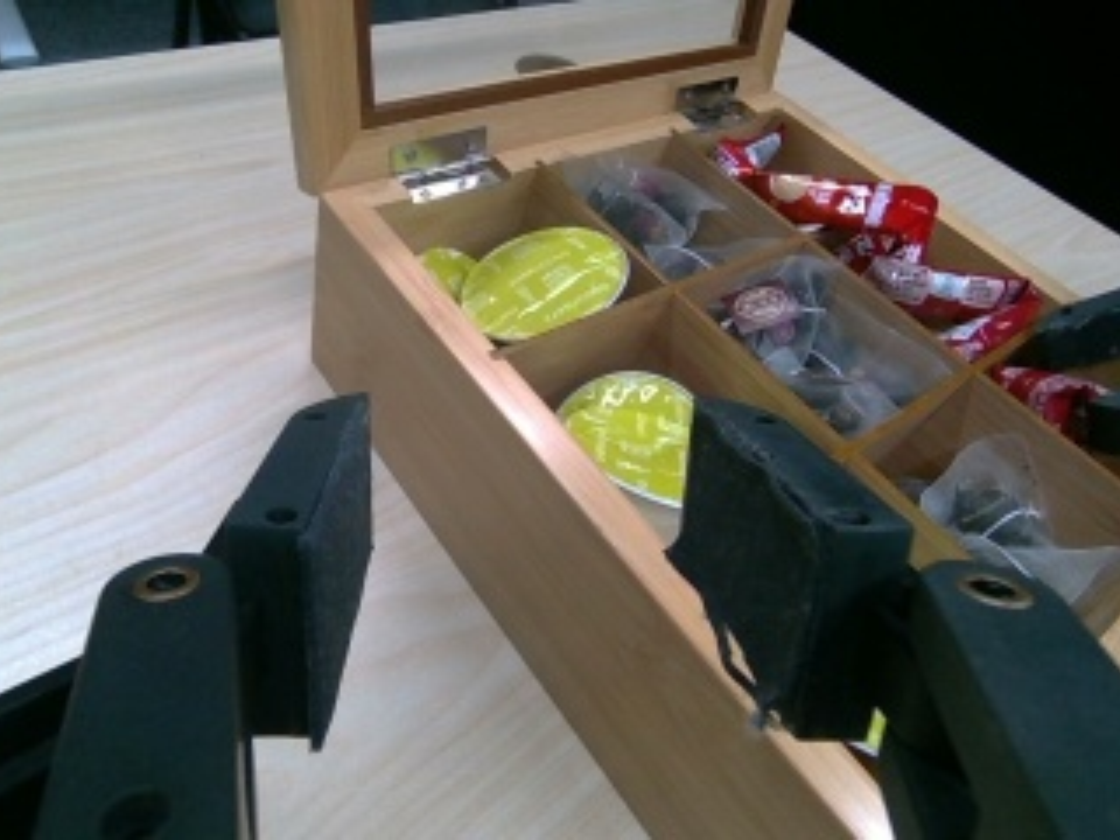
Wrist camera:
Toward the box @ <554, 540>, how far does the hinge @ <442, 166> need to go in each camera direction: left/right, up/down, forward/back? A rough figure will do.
30 millimeters to the right / 115 millimeters down / 64 millimeters back
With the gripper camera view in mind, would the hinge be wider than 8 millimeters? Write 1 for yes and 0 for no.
1
